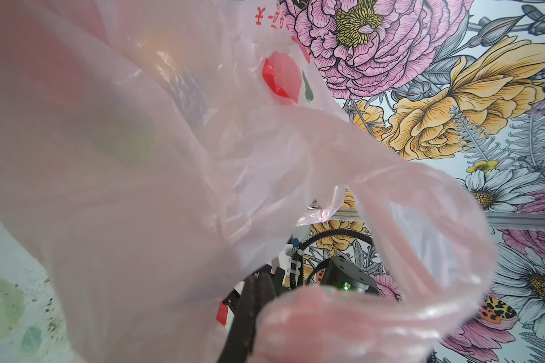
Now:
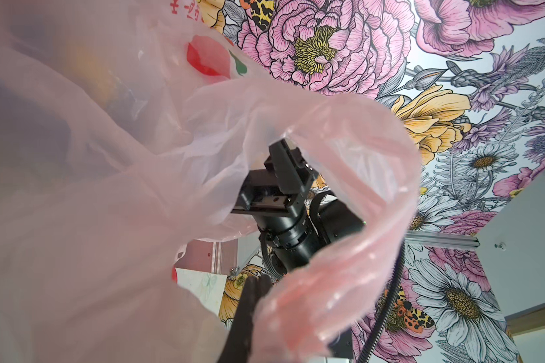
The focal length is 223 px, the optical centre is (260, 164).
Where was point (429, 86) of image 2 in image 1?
[499, 39]
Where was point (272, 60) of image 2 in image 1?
[311, 39]
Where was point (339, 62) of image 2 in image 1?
[386, 29]
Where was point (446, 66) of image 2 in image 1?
[521, 12]
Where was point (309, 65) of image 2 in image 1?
[352, 37]
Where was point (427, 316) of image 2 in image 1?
[506, 305]
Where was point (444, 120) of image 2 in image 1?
[520, 77]
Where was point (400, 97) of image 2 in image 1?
[462, 58]
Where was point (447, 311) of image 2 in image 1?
[532, 300]
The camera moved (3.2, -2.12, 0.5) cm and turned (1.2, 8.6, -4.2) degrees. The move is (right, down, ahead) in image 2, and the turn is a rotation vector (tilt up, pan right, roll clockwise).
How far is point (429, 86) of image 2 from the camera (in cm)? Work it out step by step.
Same point in image 1: (499, 39)
Lens distortion: small, but non-square pixels can throw off triangulation
Depth ≈ 50.6 cm
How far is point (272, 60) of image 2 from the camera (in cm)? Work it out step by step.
Same point in image 1: (311, 39)
Lens distortion: small, but non-square pixels can throw off triangulation
Depth ≈ 50.7 cm
